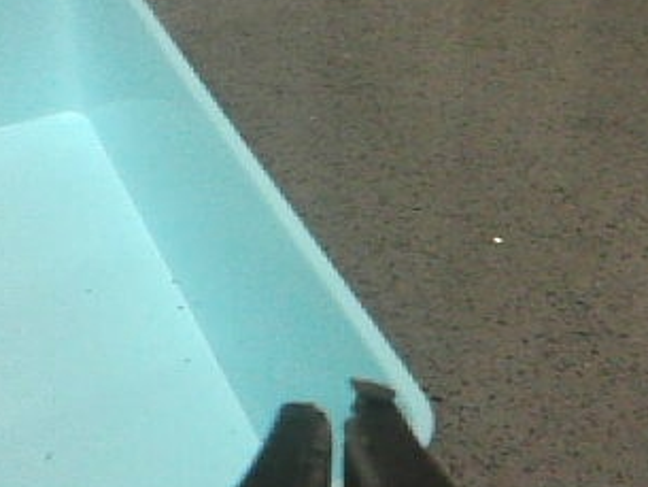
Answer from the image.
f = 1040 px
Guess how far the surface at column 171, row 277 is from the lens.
38.6 centimetres
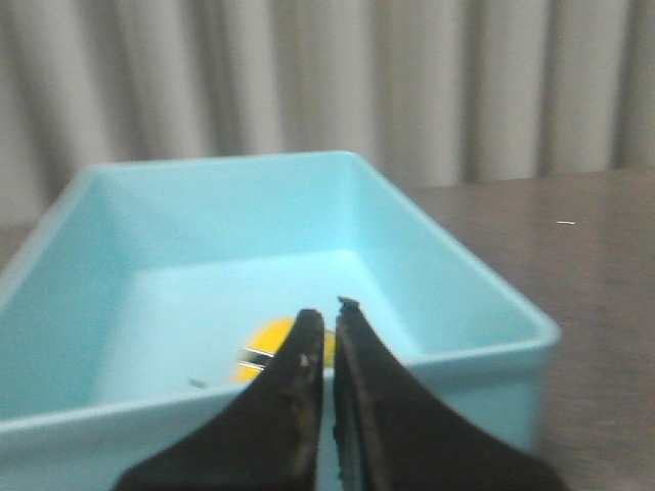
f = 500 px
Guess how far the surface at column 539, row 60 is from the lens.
66.2 centimetres
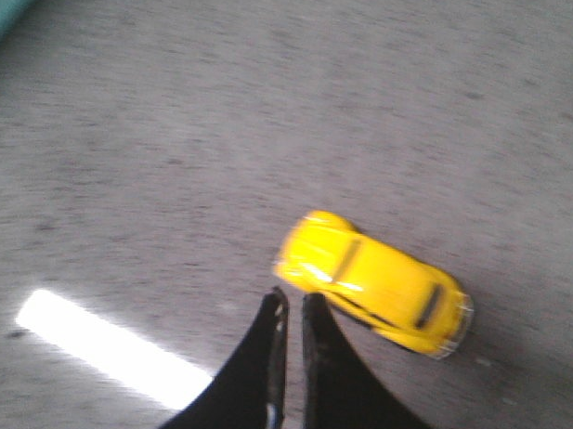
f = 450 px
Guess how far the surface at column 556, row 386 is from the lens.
25.0 centimetres
